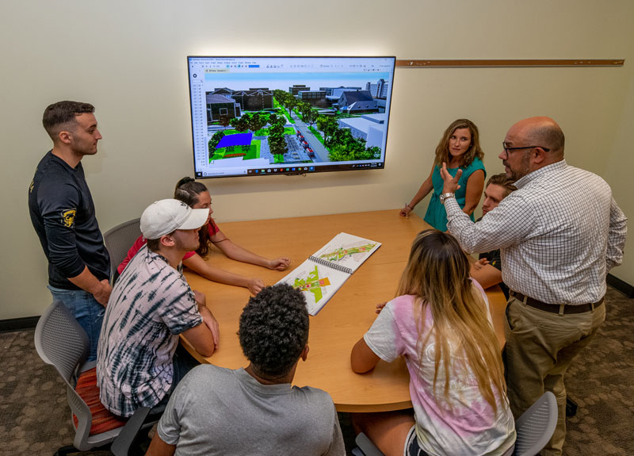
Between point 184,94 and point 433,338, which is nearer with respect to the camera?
point 433,338

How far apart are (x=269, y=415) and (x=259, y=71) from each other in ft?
6.91

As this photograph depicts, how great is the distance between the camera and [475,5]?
278cm

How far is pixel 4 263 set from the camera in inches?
107

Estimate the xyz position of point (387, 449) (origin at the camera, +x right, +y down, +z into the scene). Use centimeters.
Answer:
(26, 81, 146)

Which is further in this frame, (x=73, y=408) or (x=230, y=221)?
(x=230, y=221)

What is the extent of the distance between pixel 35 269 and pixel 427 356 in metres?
2.74

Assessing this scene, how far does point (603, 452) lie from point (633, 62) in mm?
2997

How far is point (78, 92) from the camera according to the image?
7.87ft

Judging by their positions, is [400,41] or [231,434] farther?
[400,41]

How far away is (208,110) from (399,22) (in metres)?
1.43

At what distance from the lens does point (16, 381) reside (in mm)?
2465

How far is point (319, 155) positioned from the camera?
2852 millimetres

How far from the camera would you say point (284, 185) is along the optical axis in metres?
2.95

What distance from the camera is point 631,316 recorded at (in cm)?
319

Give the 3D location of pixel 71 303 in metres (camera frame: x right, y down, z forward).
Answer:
(-1.27, 0.39, 2.06)

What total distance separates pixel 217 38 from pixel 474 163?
184 cm

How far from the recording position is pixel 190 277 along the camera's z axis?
2.16 m

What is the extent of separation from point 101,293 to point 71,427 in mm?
816

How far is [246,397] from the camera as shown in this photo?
106 cm

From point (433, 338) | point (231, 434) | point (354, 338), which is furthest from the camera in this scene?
point (354, 338)

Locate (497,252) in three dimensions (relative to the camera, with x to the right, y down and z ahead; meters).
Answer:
(0.98, 0.13, 2.16)

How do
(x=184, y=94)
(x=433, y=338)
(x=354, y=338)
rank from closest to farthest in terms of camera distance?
(x=433, y=338)
(x=354, y=338)
(x=184, y=94)
